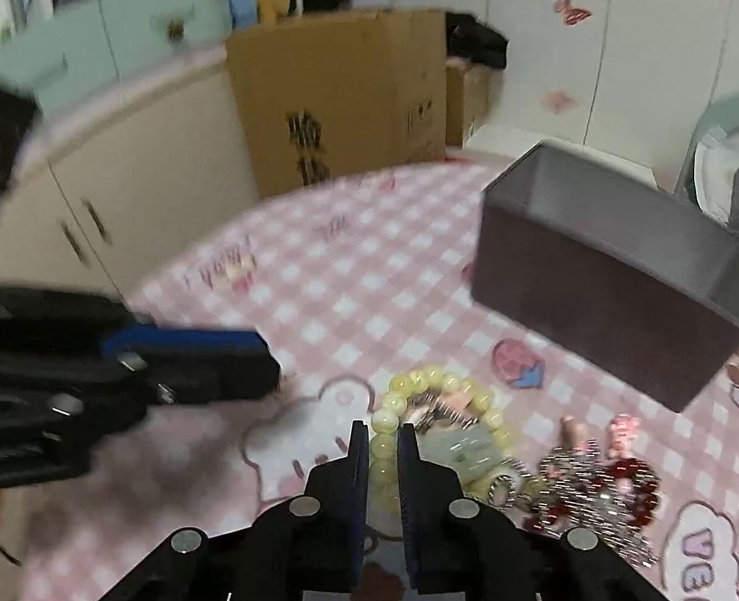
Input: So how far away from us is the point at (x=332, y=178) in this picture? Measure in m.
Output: Looks like 0.879 meters.
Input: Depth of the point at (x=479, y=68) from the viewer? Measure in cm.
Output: I'd say 98.5 centimeters.
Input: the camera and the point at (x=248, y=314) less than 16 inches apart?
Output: Yes.
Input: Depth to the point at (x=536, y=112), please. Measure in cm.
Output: Approximately 113.7 centimeters.
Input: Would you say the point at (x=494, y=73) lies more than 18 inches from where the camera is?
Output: Yes.
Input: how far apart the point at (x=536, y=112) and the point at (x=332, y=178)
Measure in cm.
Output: I'd say 79.7 centimeters.
